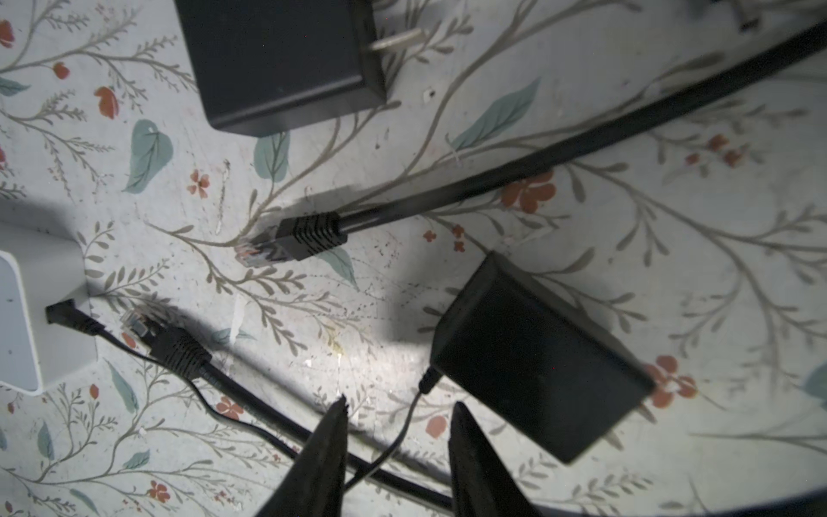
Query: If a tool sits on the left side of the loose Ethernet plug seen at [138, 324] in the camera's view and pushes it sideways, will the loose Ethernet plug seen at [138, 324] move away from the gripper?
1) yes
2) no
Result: 2)
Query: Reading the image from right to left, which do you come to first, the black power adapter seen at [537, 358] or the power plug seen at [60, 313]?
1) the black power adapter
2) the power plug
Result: 1)
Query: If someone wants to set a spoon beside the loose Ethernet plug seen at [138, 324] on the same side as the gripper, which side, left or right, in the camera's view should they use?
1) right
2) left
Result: 1)
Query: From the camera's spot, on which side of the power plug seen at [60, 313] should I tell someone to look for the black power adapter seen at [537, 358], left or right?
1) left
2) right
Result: 2)
